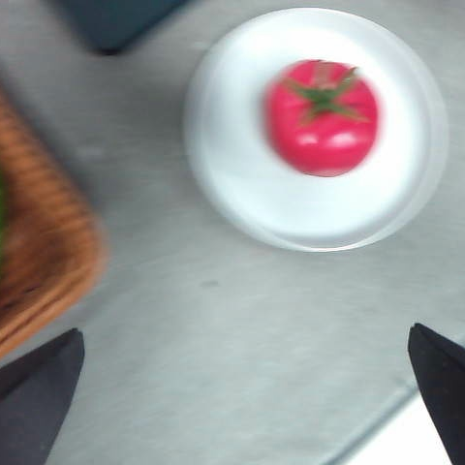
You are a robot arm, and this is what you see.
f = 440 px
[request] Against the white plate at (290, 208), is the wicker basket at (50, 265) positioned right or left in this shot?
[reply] Left.
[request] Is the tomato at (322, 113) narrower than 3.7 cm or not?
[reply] No.
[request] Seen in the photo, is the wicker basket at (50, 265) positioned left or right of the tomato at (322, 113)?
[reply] Left.
